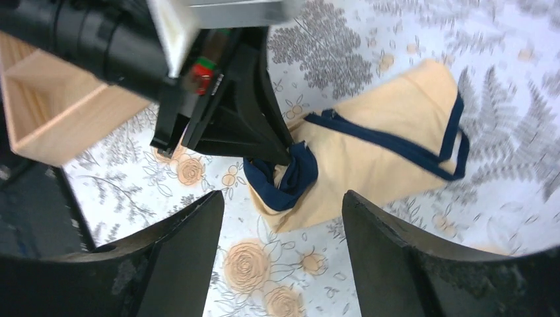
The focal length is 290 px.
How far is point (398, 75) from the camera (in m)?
0.232
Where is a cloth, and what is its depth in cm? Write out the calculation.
Position in the image: (380, 140)
Edge pixels: (254, 202), (462, 110)
Span in pixels = √((462 − 254)² + (202 − 110)²) = 227 px
Real span ≈ 17.0 cm
Distance = focal length × real span ÷ span in pixels = 290 × 17.0 ÷ 227 = 21.7 cm
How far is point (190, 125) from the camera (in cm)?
17.4
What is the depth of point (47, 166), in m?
0.321
